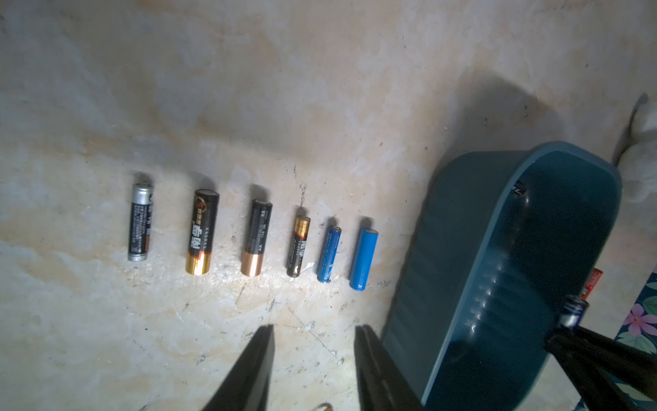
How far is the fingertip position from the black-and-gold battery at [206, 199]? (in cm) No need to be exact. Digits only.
9
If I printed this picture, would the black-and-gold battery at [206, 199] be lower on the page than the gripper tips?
no
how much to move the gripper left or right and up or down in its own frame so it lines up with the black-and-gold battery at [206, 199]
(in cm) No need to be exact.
7 left and 3 up
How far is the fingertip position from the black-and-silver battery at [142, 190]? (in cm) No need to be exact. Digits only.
12
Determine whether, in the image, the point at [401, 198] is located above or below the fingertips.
above
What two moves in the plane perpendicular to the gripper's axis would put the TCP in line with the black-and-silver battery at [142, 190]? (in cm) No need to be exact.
10 left and 4 up
